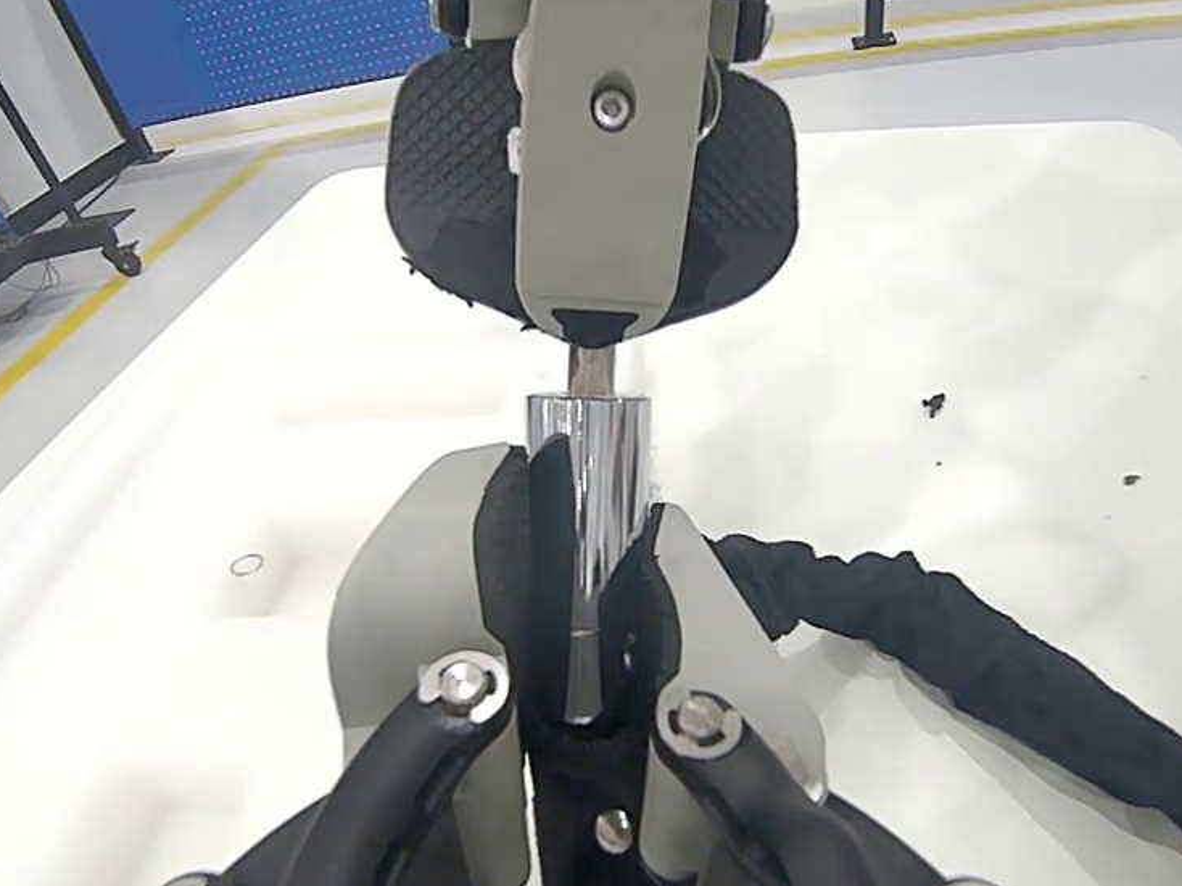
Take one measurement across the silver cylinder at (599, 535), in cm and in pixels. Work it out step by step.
True size ≈ 1.6 cm
Opposite edges: (534, 537), (638, 535)
Size in the image = sqrt((638 - 534)^2 + (537 - 535)^2) = 104 px
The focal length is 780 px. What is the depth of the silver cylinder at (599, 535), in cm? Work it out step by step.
Depth = focal length * true size / size in the image = 780 * 1.6 / 104 = 12.0 cm
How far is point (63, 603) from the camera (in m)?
0.24
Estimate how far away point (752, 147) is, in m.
0.11
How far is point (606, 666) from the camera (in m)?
0.12
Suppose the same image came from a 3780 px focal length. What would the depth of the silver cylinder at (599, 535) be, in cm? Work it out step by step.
Depth = focal length * true size / size in the image = 3780 * 1.6 / 104 = 58.2 cm
